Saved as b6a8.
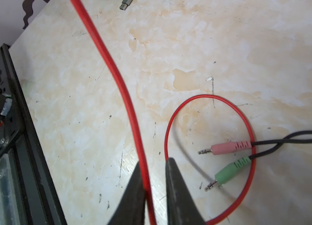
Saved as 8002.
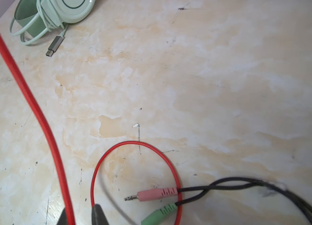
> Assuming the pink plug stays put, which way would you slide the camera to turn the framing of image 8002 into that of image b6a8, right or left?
Left.
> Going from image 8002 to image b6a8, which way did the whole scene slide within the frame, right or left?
Right.
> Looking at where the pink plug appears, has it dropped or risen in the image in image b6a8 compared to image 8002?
Risen.
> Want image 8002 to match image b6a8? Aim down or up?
Down.
